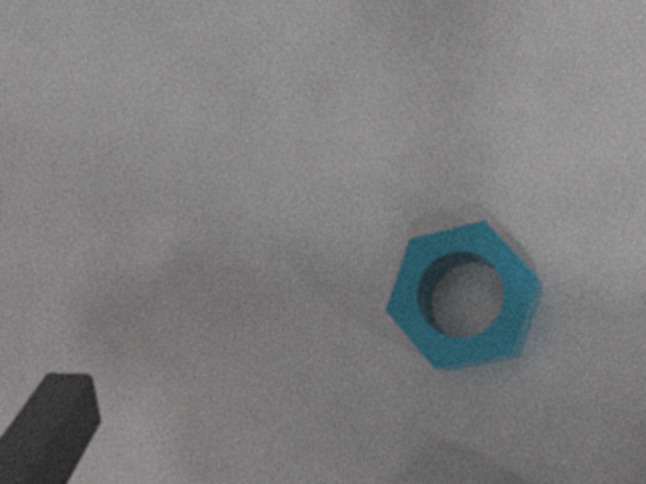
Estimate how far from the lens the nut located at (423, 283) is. 189 mm
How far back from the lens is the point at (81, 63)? 255 mm
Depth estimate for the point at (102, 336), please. 233 mm
